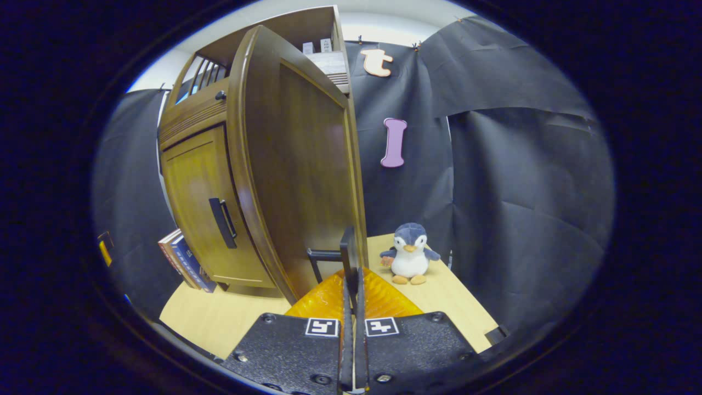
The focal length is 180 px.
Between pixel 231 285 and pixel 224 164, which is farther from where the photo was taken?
pixel 231 285

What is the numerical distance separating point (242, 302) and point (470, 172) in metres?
1.192

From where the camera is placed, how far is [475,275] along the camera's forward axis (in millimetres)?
715

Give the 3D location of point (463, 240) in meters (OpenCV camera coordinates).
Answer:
(0.653, 0.252, 0.856)

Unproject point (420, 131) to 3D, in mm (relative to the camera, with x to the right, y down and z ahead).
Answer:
(402, -469, 894)

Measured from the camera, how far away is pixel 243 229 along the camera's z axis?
369mm

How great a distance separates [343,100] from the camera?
26.9cm

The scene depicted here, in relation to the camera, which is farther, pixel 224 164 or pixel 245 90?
pixel 224 164

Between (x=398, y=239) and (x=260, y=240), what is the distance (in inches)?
17.63

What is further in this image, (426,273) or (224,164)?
(426,273)

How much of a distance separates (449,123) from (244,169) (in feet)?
3.505

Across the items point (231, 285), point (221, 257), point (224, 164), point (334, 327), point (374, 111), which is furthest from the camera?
point (374, 111)

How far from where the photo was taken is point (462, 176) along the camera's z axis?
819 mm

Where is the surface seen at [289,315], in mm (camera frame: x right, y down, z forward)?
(-34, 70, 73)

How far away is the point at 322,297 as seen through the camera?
94 mm

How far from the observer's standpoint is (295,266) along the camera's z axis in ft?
0.450

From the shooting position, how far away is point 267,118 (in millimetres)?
105

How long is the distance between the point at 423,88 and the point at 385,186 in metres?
0.784

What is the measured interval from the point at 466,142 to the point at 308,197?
897 millimetres

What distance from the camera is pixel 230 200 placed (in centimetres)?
34.4

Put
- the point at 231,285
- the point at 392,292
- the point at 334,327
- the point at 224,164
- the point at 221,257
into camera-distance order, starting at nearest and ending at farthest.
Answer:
the point at 334,327 < the point at 392,292 < the point at 224,164 < the point at 221,257 < the point at 231,285

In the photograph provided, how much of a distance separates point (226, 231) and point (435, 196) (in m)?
1.061

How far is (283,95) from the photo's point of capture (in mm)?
118
